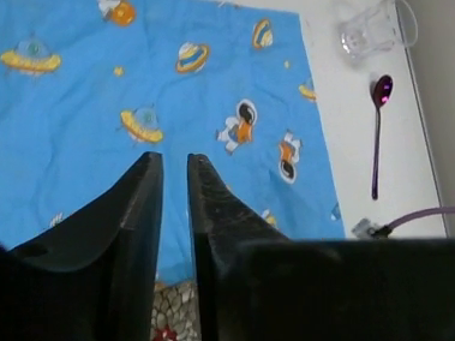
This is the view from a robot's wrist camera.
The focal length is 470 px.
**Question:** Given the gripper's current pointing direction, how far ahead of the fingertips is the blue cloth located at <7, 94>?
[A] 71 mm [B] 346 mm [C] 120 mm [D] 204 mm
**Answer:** [D] 204 mm

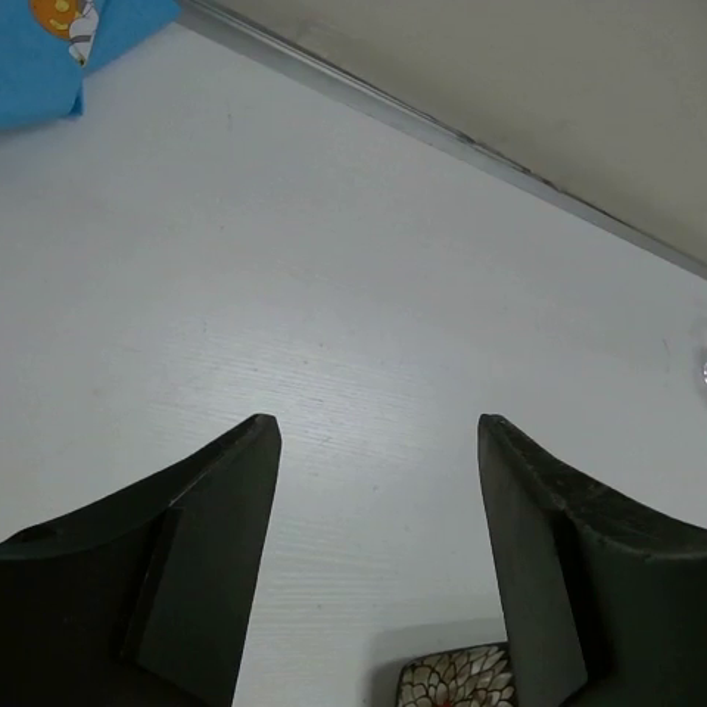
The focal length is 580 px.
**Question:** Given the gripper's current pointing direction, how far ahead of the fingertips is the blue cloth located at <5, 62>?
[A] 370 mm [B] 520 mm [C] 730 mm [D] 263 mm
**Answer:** [D] 263 mm

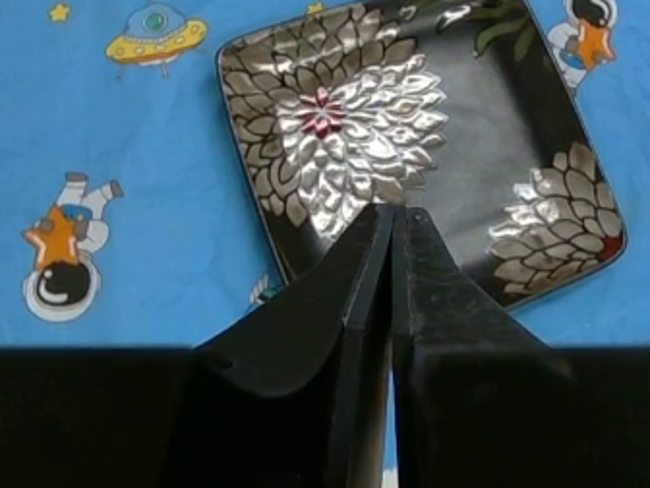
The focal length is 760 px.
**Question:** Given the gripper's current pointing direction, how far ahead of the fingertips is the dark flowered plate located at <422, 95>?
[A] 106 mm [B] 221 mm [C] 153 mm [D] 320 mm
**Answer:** [B] 221 mm

